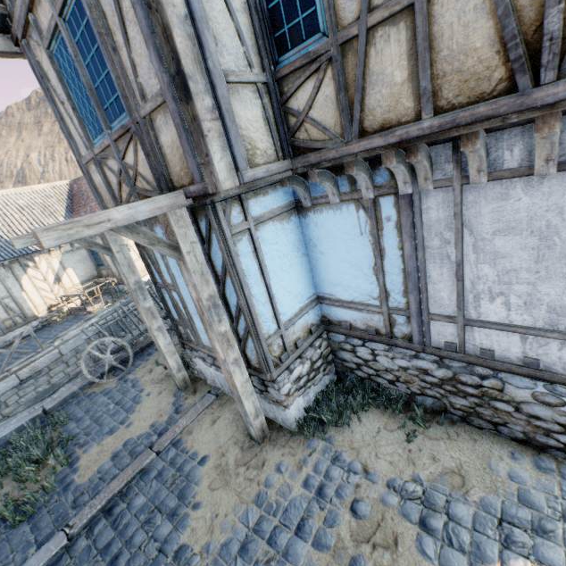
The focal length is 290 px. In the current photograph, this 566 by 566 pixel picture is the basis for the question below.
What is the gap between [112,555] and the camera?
3804 millimetres

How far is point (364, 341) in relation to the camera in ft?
16.3

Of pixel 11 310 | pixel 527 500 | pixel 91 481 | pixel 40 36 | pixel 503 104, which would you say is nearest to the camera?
pixel 503 104

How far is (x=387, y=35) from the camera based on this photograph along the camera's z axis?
2.49m

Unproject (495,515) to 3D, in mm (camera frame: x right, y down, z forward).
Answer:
(2359, 2589, 3192)

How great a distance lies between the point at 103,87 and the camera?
11.9 feet

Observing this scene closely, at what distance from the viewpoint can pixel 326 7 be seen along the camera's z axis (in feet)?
8.72

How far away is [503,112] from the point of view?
2.20m

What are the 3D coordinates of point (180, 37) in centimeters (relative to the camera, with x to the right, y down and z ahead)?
(-93, -222, 258)

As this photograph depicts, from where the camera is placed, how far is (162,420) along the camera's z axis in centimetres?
589

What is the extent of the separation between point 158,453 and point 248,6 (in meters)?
6.62

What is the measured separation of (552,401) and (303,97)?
4502mm

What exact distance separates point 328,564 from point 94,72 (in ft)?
21.3

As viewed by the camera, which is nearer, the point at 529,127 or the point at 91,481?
the point at 529,127

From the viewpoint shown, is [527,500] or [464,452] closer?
[527,500]

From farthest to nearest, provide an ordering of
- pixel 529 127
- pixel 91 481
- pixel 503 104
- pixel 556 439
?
pixel 91 481 > pixel 556 439 > pixel 529 127 > pixel 503 104

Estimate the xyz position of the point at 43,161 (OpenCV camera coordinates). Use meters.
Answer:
(-57.58, -29.27, 68.42)

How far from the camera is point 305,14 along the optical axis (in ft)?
9.29

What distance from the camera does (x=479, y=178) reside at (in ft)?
9.67

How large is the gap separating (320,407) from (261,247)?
3.00 m

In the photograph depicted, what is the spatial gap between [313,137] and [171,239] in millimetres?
2107

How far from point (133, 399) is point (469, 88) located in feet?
26.3
